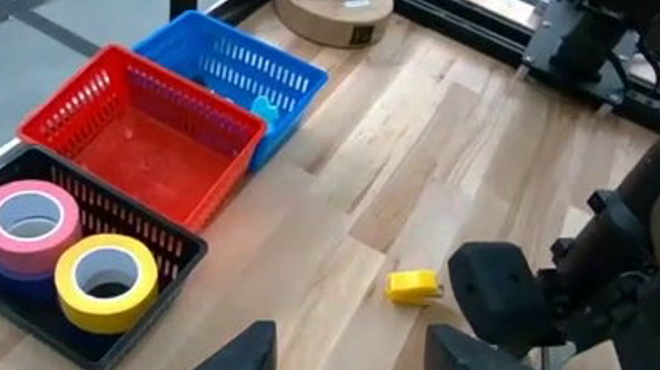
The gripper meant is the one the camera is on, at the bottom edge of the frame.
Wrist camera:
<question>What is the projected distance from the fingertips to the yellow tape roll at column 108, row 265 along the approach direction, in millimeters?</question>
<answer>232</answer>
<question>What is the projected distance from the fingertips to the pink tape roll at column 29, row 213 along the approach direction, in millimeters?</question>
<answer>258</answer>
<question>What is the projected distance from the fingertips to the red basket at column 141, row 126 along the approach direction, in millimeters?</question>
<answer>390</answer>
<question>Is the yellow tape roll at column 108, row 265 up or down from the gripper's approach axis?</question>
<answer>down</answer>
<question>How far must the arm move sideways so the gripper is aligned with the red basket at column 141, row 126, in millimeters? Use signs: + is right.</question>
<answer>-154</answer>
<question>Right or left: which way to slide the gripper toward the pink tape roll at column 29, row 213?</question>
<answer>left</answer>
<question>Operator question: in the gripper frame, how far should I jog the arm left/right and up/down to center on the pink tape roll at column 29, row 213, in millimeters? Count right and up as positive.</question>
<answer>[-197, -38]</answer>
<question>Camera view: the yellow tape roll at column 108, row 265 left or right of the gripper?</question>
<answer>left</answer>
